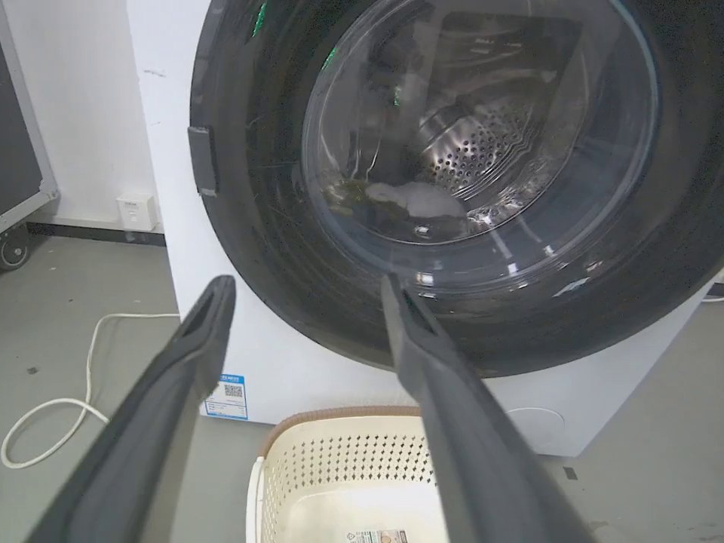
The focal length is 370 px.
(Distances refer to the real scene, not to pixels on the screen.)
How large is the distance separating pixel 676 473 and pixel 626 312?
47.6cm

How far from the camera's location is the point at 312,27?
28.5 centimetres

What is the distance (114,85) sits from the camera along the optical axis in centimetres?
78.7

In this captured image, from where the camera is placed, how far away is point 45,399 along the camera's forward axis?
59.1cm

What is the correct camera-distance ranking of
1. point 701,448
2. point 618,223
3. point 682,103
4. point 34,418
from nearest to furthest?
1. point 682,103
2. point 618,223
3. point 34,418
4. point 701,448

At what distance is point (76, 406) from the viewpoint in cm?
59.0

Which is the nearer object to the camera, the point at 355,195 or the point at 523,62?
the point at 523,62

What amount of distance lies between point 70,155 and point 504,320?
110.0cm

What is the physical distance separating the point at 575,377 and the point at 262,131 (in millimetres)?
488

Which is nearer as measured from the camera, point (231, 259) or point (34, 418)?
point (231, 259)

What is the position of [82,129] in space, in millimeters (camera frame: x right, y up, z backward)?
(-716, 366, -840)

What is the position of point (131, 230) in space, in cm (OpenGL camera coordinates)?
(-67.9, 12.0, -100.2)

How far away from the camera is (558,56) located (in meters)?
0.322

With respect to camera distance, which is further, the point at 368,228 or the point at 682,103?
the point at 368,228

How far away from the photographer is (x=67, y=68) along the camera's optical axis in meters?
0.758

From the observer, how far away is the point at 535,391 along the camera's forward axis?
20.82 inches

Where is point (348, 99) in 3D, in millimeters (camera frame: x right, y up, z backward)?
(-14, 160, -341)

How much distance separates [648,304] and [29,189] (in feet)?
4.087

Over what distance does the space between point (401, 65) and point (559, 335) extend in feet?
1.029

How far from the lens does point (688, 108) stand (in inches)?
12.08

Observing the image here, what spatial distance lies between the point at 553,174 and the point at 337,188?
0.216 metres

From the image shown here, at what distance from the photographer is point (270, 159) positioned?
33.6 cm

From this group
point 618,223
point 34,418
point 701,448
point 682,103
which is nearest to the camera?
point 682,103
